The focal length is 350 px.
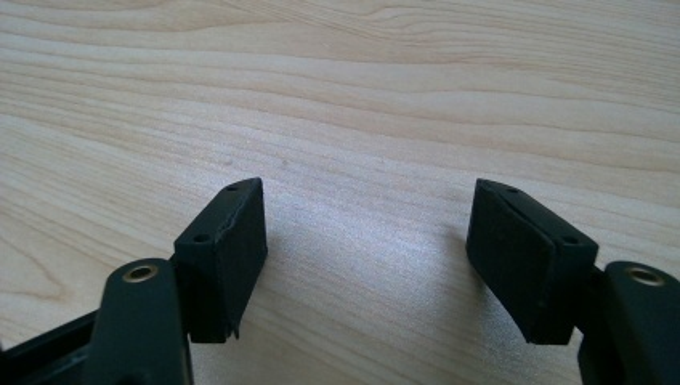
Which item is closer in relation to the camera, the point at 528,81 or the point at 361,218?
the point at 361,218

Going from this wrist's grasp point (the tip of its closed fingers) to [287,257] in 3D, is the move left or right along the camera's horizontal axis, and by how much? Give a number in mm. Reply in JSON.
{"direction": "left", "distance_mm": 24}

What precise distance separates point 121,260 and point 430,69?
132mm

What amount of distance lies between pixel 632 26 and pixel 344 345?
188 mm

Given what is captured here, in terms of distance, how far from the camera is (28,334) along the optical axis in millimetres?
94

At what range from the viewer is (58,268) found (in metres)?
0.103

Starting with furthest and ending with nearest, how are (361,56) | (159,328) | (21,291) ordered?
(361,56)
(21,291)
(159,328)

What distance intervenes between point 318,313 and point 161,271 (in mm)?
47

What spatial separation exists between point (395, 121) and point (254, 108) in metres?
0.054

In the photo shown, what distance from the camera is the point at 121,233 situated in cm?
10.8

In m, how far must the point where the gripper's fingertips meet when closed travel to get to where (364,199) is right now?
0.005

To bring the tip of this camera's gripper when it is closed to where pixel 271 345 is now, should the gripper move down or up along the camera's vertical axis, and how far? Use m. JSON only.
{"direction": "down", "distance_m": 0.034}

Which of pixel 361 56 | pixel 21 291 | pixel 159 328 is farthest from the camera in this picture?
pixel 361 56

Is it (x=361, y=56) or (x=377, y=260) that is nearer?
(x=377, y=260)

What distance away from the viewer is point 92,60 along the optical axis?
146mm

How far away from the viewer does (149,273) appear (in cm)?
6.4

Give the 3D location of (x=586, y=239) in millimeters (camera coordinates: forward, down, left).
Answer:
(63, 9, -45)

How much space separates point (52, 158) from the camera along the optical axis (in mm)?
122

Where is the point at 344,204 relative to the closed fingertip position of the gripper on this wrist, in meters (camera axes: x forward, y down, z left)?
(0.001, -0.003, 0.007)

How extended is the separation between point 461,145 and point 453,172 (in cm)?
1.2

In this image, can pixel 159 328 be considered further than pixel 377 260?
No

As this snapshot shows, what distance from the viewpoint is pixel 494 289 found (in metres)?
0.081

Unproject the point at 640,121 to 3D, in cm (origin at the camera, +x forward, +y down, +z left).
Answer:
(13.1, -2.7, -11.4)

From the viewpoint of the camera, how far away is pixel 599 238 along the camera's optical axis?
0.108 metres

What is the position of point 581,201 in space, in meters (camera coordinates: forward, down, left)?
(0.114, 0.003, -0.080)

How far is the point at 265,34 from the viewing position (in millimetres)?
154

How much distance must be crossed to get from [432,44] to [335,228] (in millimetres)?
96
